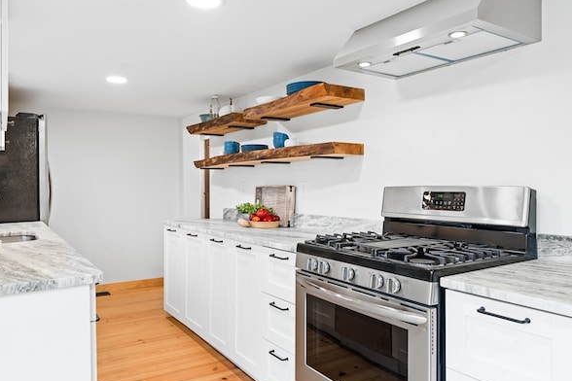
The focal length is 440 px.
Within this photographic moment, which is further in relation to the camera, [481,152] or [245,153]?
[245,153]

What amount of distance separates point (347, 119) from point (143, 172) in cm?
324

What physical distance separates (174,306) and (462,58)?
313cm

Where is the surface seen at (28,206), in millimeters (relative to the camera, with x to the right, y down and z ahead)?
(-2180, 136, 3710)

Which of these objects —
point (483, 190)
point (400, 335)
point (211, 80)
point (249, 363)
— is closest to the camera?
point (400, 335)

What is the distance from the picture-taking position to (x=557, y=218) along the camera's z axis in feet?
6.29

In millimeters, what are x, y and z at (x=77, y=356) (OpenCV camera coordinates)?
(-726, 577, 1528)

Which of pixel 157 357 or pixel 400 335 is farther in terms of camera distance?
pixel 157 357

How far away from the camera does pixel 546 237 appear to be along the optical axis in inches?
76.8

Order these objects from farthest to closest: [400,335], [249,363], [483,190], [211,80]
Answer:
[211,80], [249,363], [483,190], [400,335]

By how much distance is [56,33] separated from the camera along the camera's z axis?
8.20ft

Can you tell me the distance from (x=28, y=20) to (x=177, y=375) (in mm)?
2305

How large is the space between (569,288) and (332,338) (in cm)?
104

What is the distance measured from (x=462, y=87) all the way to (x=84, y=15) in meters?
1.97

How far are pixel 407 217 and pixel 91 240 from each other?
155 inches

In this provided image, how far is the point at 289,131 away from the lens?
362 centimetres

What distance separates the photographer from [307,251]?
2.26 meters

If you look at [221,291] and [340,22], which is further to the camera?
[221,291]

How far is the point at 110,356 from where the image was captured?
3274 millimetres

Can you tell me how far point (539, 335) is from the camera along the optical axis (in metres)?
1.35

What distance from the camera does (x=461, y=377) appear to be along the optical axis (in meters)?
1.57

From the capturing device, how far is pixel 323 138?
328 centimetres

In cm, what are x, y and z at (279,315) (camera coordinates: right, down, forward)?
(-4, 72, 254)
